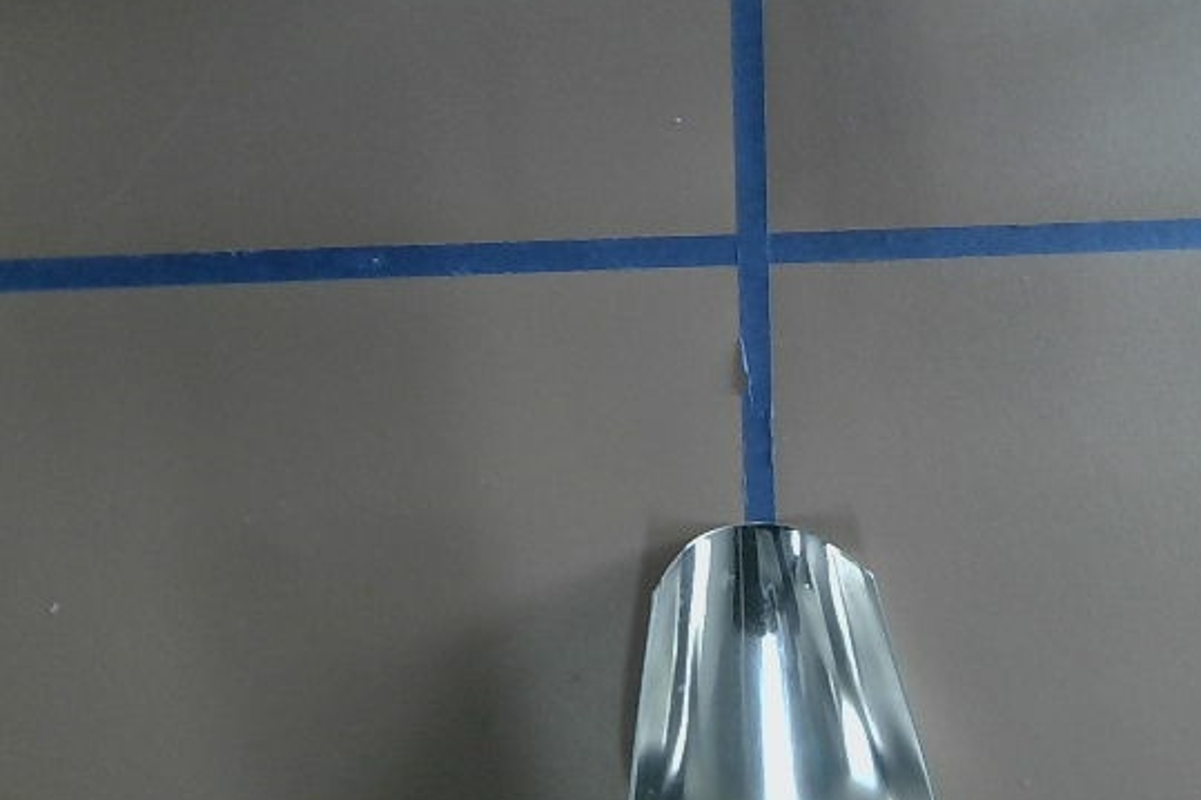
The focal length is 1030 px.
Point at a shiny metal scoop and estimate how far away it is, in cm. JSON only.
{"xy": [780, 792], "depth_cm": 32.2}
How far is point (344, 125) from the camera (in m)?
0.319
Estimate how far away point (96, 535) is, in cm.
32.4
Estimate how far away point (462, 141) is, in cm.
32.2
